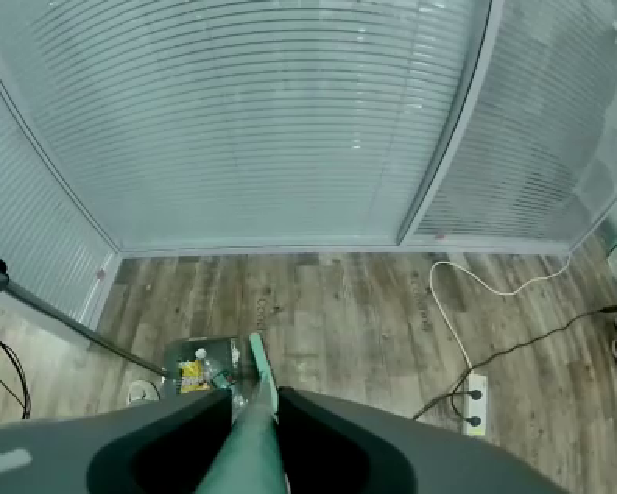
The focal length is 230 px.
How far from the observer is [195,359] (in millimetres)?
621

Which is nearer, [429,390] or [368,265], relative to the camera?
[429,390]

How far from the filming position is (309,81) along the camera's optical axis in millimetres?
513

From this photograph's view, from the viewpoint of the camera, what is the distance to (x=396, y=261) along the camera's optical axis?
965 mm

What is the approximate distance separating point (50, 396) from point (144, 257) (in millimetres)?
719

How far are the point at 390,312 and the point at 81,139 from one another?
45.42 inches

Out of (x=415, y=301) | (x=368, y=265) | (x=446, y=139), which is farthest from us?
(x=368, y=265)

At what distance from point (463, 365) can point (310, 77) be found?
970 mm

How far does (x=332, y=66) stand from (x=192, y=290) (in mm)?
826

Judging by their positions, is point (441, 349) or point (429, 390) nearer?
point (429, 390)

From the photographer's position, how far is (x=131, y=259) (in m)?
0.87

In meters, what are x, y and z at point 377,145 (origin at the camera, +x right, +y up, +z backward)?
(0.201, 0.287, -0.662)

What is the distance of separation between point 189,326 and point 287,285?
386 millimetres

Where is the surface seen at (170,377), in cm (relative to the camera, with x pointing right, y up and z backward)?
(-39.7, -38.4, -54.5)

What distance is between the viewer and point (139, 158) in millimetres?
578

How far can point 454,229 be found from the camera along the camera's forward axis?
92.6cm

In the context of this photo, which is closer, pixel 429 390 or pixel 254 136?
pixel 254 136

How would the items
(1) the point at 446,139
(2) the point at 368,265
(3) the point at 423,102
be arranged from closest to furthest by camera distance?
(3) the point at 423,102, (1) the point at 446,139, (2) the point at 368,265

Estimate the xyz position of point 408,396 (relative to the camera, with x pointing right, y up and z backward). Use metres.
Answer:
(0.333, -0.450, -0.640)

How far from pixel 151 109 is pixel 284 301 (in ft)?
2.34

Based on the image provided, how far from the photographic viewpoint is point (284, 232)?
909 mm

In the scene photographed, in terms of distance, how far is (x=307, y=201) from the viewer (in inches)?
31.59

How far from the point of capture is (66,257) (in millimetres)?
570
